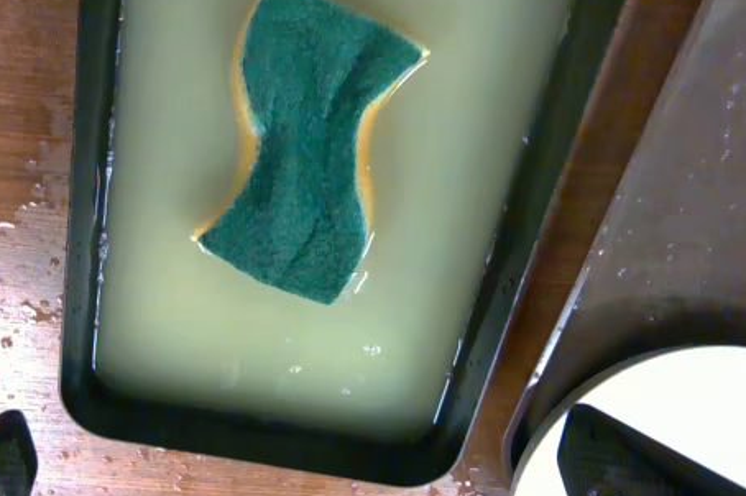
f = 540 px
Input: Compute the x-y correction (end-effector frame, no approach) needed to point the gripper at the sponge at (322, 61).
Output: 0.4 in to the right, 1.8 in up
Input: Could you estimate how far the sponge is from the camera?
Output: 8.6 in
